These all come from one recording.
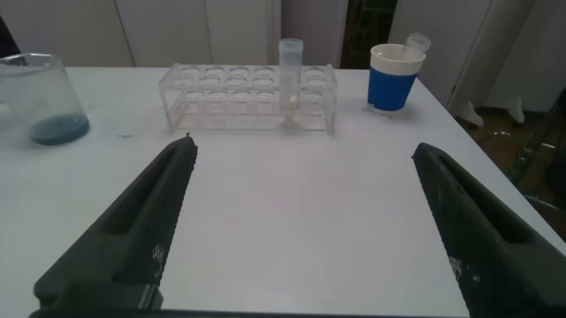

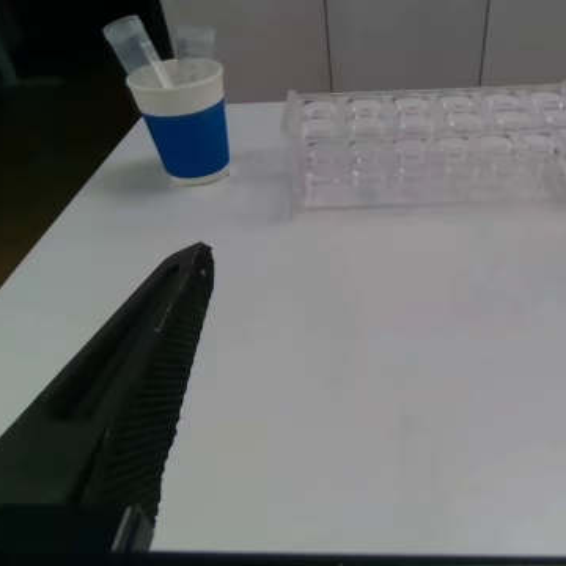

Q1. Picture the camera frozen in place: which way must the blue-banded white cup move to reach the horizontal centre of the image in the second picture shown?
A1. Right

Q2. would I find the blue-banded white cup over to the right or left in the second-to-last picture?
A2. Right

